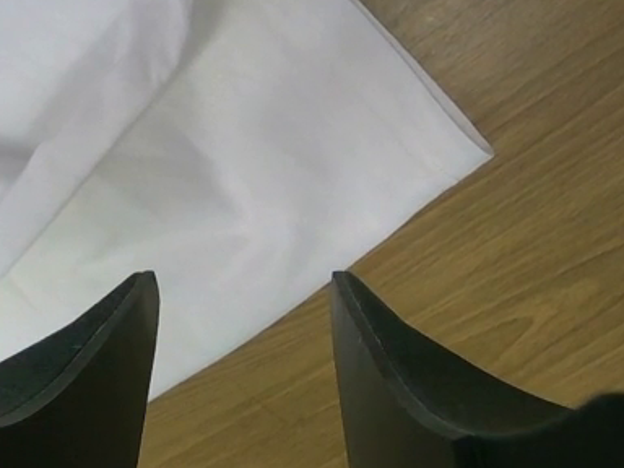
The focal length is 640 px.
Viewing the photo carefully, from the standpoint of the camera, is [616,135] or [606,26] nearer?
[606,26]

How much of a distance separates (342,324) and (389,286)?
12.9cm

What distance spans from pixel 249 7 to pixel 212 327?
128mm

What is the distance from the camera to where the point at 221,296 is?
0.253m

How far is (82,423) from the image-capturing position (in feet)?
0.295

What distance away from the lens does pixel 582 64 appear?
0.215m

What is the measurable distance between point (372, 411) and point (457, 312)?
0.178m

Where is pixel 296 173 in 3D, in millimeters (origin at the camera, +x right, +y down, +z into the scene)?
(-6, -22, 228)

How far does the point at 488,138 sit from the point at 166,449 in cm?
19.8

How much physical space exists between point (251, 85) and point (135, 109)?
0.131 ft

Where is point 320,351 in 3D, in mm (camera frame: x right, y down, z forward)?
(3, 49, 272)

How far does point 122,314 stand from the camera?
0.115 metres

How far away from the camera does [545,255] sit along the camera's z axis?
254 mm

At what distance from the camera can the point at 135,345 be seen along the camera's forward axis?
0.409 ft

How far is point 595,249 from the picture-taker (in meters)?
0.254

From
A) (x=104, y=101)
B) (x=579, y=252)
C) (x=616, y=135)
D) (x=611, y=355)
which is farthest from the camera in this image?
(x=611, y=355)

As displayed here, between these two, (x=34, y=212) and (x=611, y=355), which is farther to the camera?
(x=611, y=355)

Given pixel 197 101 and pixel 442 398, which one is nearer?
pixel 442 398

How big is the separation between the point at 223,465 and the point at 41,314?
0.376ft

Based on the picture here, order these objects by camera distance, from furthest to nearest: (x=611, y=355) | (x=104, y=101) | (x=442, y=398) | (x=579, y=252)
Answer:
(x=611, y=355) > (x=579, y=252) > (x=104, y=101) > (x=442, y=398)

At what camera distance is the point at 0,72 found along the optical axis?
0.656 feet

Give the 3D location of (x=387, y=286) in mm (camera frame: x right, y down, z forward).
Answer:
(30, 21, 257)

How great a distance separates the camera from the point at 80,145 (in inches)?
8.45
